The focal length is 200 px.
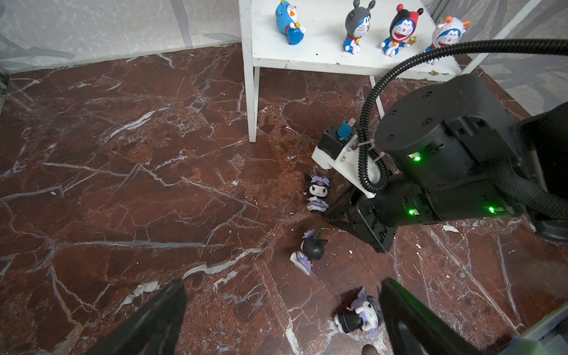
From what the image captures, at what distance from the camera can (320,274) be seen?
0.980ft

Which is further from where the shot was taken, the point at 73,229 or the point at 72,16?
the point at 72,16

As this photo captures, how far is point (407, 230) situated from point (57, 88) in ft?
2.348

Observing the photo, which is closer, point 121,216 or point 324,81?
point 121,216

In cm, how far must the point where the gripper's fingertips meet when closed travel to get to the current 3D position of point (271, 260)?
21.8

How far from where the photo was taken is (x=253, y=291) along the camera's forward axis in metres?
0.282

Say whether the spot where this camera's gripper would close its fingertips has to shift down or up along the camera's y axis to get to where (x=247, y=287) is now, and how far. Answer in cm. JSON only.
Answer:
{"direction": "down", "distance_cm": 9.6}

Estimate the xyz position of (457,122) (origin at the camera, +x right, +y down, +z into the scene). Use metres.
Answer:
(0.107, -0.031, 0.122)

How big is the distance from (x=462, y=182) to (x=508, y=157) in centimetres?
2.9

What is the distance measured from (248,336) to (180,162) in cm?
27.7

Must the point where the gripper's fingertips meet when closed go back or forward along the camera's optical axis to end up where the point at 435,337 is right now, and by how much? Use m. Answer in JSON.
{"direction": "back", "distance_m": 0.033}

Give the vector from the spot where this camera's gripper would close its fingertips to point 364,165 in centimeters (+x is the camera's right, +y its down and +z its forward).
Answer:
(8.0, -6.1, 10.2)

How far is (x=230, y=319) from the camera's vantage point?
0.266m

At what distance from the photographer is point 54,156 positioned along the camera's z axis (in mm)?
339

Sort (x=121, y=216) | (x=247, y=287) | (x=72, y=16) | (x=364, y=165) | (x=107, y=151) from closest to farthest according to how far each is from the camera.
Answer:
(x=364, y=165), (x=247, y=287), (x=121, y=216), (x=107, y=151), (x=72, y=16)

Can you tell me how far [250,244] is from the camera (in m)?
0.308

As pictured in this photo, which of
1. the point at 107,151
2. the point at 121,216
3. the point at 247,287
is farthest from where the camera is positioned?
the point at 107,151

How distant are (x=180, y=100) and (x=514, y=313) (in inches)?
26.28

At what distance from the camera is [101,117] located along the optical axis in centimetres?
38.1

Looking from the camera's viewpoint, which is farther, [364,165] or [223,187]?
[223,187]

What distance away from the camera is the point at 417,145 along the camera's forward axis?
0.137 metres

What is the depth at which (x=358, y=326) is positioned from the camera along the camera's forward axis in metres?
0.252

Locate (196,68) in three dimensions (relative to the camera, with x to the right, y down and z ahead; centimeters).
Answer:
(-19.9, -23.2, 45.8)

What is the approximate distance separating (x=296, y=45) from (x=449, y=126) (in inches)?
8.05

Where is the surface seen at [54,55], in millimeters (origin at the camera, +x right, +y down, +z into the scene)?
(-501, -248, 437)

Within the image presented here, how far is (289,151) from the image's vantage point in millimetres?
386

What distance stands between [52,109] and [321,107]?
0.529 metres
